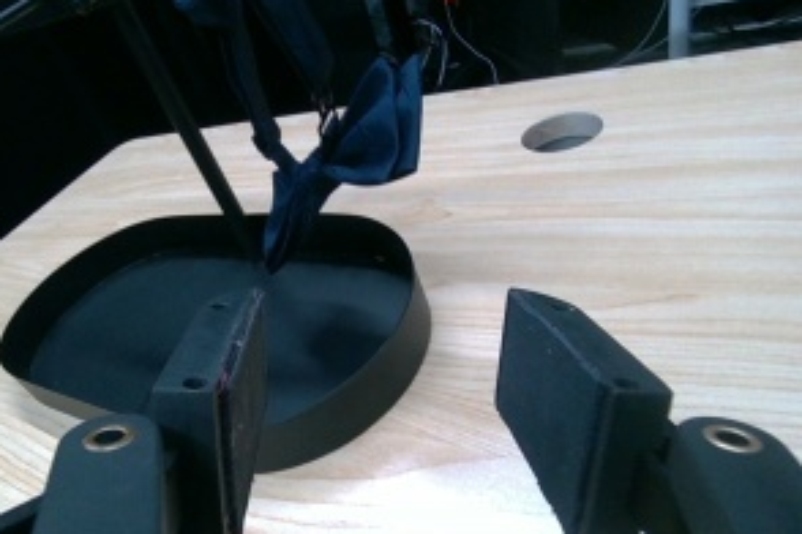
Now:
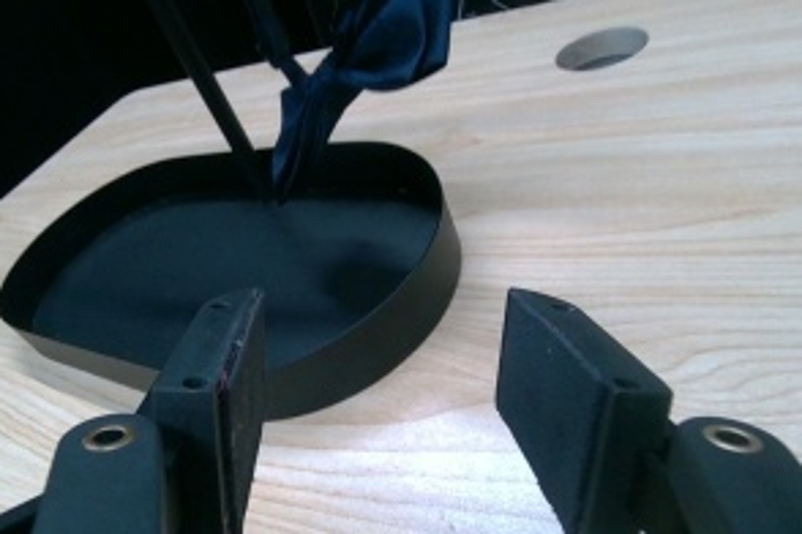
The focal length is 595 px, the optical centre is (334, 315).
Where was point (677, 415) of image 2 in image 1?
hidden
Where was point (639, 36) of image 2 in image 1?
[596, 122]
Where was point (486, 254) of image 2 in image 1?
[453, 324]
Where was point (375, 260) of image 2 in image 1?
[353, 324]
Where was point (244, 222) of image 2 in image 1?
[234, 280]
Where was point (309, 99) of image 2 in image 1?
[298, 185]
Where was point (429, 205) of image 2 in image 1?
[403, 274]
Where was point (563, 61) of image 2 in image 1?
[528, 140]
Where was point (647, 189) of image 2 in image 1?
[595, 269]
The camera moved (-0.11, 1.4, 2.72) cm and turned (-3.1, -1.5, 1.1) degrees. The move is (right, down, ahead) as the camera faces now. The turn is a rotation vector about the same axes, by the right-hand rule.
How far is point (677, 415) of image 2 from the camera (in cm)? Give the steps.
Match in image 1: hidden, so can't triangulate
Depth by eye ≈ 17.4 cm
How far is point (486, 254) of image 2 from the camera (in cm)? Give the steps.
Match in image 1: (453, 324)
Lens distortion: small
With the camera's turn undone = (453, 324) rotated by (3.1, 1.5, -1.1) degrees = (469, 289)
Shift in y = 289 − 254 = 35 px
Pixels from centre = 289 − 315 = -26 px
Depth = (focal length × move down − pixels from centre × move ahead) / shift = (595 × 1.4 − (-26) × 2.72) / 35 = (833 − (-70.72)) / 35 = 903.72 / 35 = 25.8 cm
